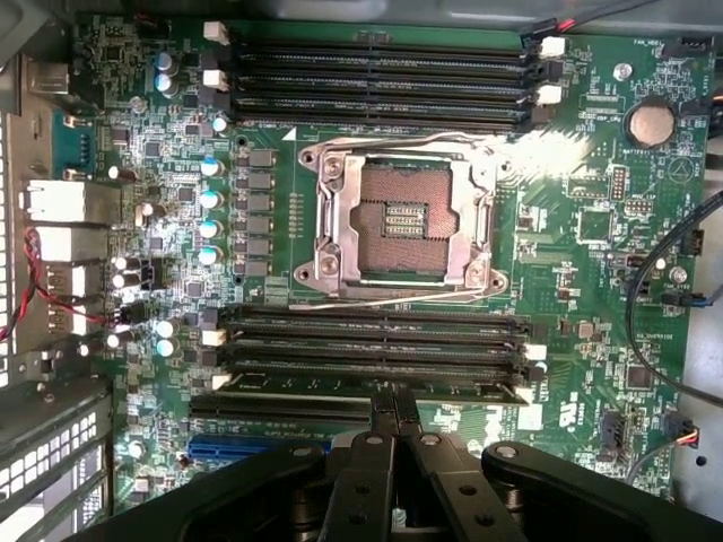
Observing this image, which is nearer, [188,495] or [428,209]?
[188,495]

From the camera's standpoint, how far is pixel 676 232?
18.4cm

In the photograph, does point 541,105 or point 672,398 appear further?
point 672,398

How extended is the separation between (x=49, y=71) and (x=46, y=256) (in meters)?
0.08

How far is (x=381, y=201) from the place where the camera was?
0.21 metres

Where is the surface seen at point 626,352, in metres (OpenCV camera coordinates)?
(0.131, 0.038, 0.217)

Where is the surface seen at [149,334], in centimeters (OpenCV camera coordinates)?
(-10.5, 2.9, 22.0)

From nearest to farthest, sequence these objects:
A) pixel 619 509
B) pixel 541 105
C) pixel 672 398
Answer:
pixel 619 509 < pixel 541 105 < pixel 672 398

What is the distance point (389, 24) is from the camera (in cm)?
20.5

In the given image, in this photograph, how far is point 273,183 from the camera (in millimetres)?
211

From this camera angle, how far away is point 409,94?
206 millimetres

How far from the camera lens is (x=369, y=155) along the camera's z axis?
205mm

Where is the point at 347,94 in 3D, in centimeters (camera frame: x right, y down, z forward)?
(-0.6, -8.5, 20.7)

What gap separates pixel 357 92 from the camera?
0.676 feet

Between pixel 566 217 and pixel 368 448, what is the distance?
0.16 meters

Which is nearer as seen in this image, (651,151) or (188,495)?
(188,495)

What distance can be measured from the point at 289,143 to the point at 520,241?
0.12m

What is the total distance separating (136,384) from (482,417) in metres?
0.17

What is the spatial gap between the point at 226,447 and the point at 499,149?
194 mm

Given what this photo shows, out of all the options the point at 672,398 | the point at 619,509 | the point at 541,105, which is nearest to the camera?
the point at 619,509

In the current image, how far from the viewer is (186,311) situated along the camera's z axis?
0.717 feet

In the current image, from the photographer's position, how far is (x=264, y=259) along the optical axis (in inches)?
8.43

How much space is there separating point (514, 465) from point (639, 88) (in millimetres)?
196
